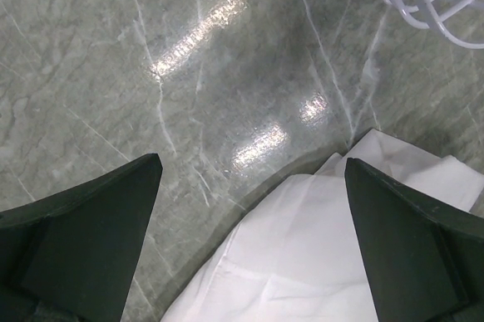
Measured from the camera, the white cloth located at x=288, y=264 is 26cm away.
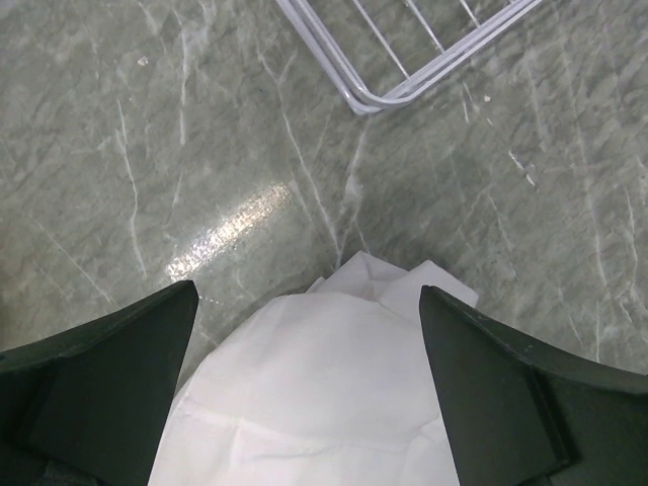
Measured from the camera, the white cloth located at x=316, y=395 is 26cm away.
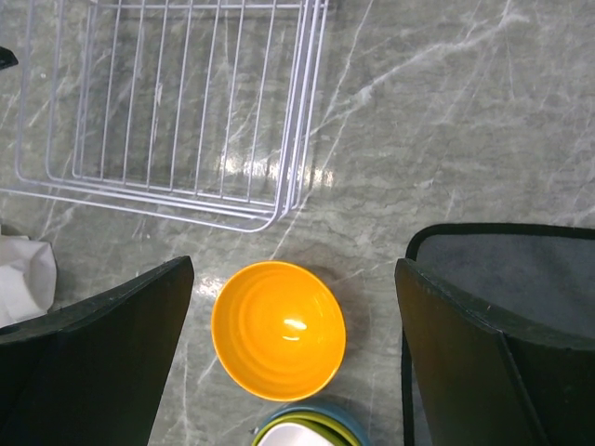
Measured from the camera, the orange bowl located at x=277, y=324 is 36cm away.
